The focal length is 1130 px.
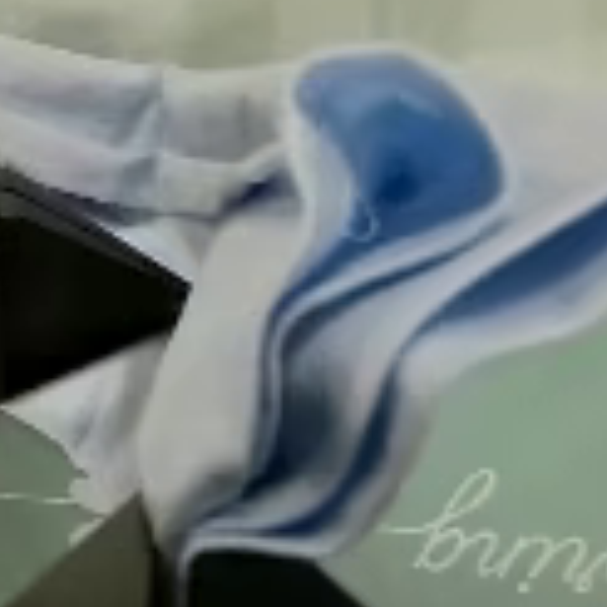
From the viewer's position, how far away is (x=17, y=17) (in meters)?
0.501

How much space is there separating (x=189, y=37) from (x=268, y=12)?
0.036 meters

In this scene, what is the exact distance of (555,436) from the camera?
0.376m

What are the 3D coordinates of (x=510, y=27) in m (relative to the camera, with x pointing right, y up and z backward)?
(0.073, 0.099, -0.416)

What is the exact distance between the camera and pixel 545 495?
375 millimetres

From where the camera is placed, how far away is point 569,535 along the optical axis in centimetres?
37.1

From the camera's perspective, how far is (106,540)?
0.536 feet

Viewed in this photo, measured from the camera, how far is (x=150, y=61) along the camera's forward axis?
47.3cm

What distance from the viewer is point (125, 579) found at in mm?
149

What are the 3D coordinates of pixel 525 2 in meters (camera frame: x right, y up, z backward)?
(0.078, 0.107, -0.415)

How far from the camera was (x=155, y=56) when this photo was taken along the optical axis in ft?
1.550

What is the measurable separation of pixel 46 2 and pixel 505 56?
0.208m

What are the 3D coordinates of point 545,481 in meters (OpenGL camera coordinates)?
(0.077, -0.057, -0.375)

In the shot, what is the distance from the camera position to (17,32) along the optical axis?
0.500 meters
